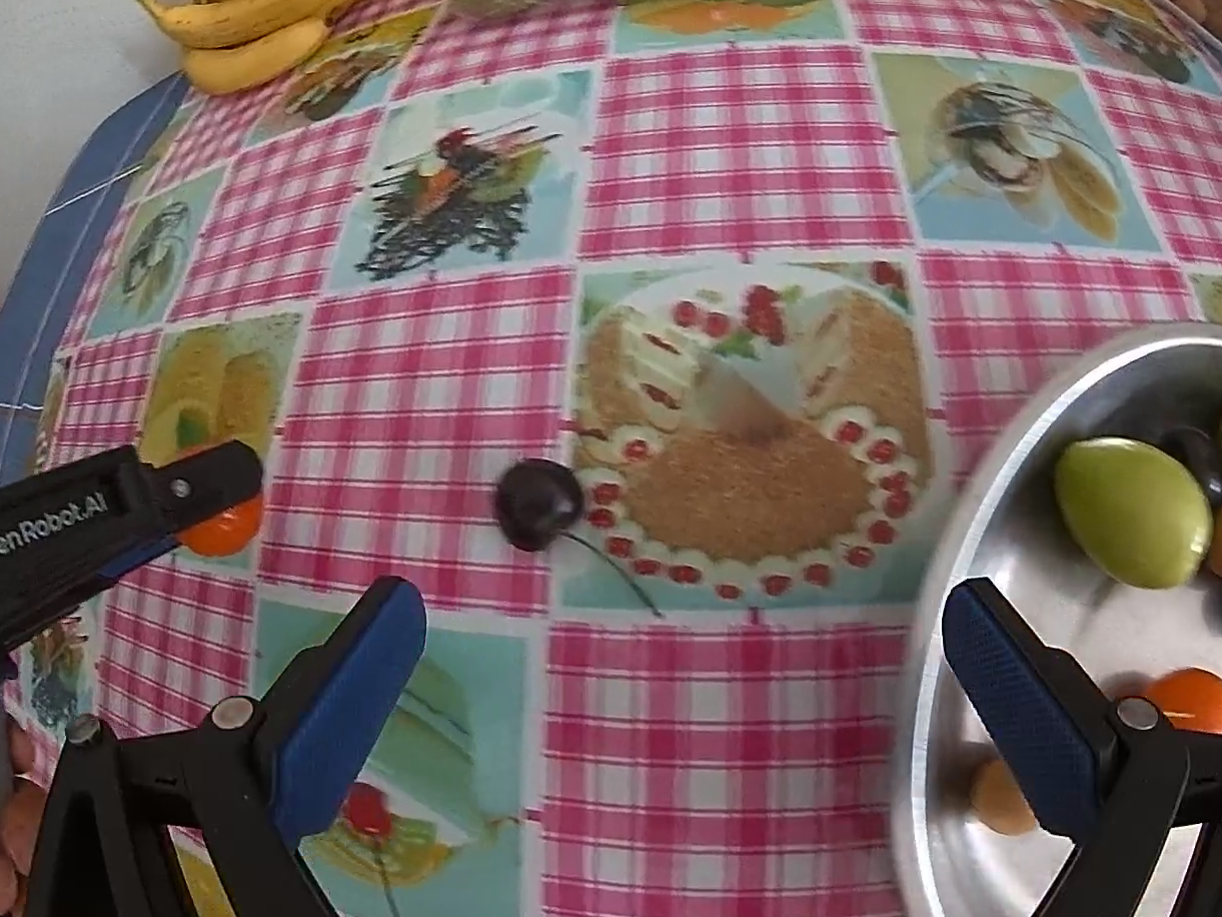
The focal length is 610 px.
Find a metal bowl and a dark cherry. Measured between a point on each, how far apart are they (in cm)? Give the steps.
Metal bowl: at (969, 882), depth ≈ 11.6 cm
Dark cherry: at (534, 498), depth ≈ 16.6 cm
Difference across the image ≈ 16.0 cm
Depth difference = 16.6 − 11.6 = 5.0 cm
Straight-line distance = √(difference across the image² + depth difference²) = √(16.0² + 5.0²) = 16.8 cm
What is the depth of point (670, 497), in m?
0.180
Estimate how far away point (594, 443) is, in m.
0.190
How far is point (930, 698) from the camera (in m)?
0.120
